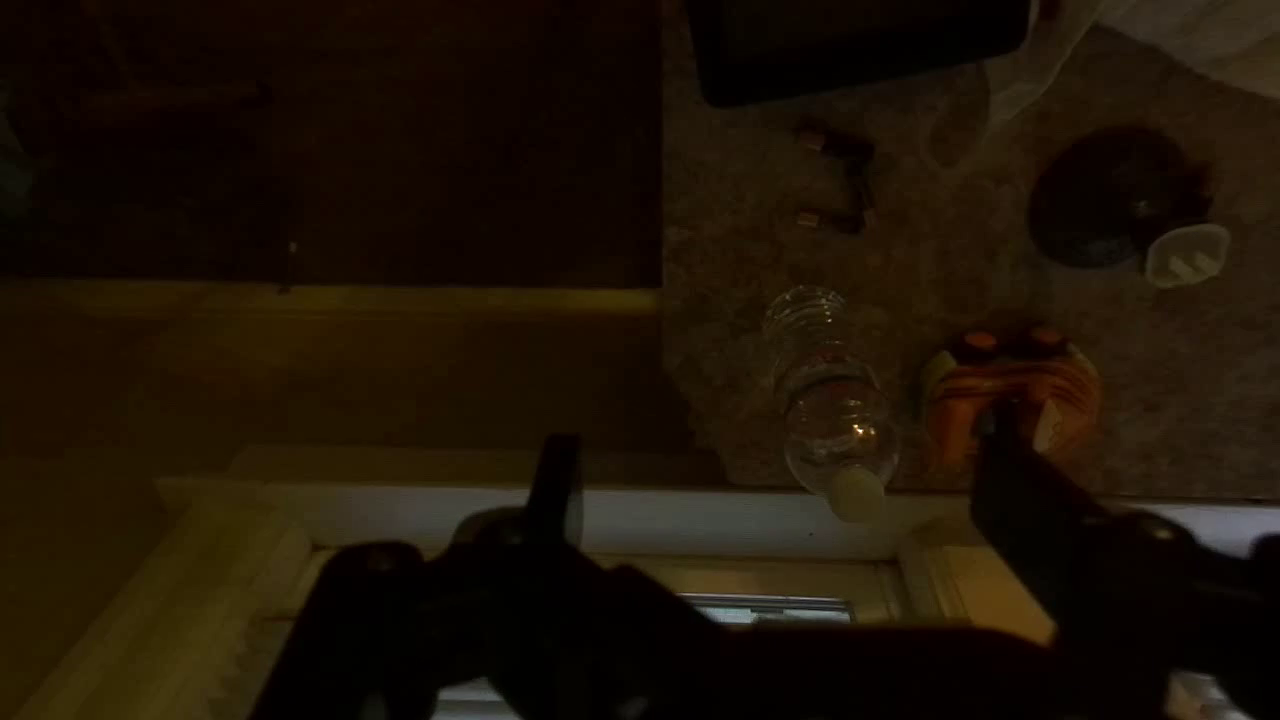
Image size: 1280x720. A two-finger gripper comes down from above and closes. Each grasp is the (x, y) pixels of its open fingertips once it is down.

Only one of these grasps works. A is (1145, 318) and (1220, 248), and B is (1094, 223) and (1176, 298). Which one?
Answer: B

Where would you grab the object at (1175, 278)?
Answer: [[1133, 291], [1227, 206]]

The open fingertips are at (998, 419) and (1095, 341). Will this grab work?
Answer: Yes

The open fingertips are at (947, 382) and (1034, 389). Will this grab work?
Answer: No

